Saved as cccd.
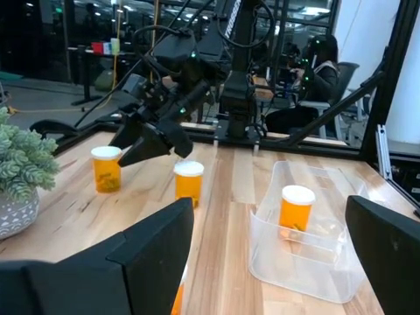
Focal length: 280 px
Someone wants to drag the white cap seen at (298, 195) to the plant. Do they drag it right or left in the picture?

left

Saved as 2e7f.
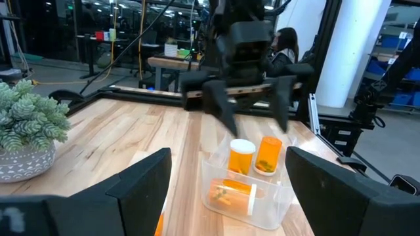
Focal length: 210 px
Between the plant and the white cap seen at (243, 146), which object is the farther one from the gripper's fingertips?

the plant

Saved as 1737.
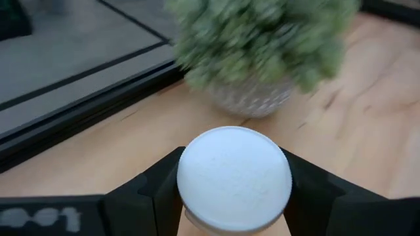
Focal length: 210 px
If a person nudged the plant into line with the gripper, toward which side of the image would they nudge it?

left

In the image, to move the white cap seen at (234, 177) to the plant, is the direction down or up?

up

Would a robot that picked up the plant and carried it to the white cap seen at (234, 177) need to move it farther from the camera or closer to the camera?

closer

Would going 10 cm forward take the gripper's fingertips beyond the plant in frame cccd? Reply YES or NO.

NO

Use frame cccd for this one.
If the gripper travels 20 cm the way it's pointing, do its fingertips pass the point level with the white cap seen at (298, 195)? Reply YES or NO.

NO

